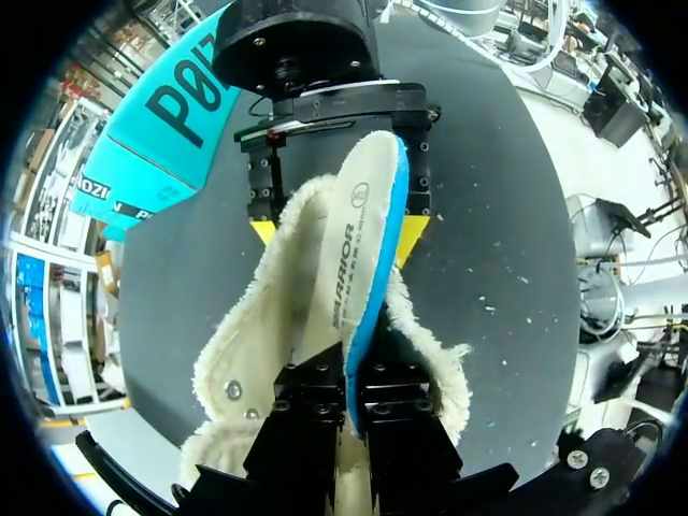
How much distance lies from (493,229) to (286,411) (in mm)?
176

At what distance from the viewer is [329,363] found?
86mm

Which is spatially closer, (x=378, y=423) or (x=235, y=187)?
(x=378, y=423)

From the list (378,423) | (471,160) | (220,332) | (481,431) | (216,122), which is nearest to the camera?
(378,423)

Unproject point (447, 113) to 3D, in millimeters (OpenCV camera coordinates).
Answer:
(96, -150, 175)

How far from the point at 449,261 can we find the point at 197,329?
9.42 inches

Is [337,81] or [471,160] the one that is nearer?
[337,81]

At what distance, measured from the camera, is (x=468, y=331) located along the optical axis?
142 mm

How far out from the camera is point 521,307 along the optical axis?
136 millimetres

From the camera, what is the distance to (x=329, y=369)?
0.083 metres

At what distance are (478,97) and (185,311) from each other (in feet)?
1.313

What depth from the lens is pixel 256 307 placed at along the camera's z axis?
0.110 metres

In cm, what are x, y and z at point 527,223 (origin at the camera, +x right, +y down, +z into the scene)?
(14.6, -3.4, 14.5)

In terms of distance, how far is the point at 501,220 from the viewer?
15.0 cm

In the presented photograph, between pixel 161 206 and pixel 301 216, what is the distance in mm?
246

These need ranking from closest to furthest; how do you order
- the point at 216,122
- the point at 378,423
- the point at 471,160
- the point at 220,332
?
the point at 378,423 → the point at 220,332 → the point at 471,160 → the point at 216,122

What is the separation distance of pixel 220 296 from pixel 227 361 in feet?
0.393

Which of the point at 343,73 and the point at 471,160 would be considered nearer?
the point at 343,73

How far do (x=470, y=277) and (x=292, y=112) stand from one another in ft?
0.540

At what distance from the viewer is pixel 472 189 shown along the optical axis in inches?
6.23

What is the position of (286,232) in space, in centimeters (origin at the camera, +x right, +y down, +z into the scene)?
(-4.1, -2.0, 13.9)

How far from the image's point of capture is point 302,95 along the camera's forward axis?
0.361ft

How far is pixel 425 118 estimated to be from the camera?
0.104 m
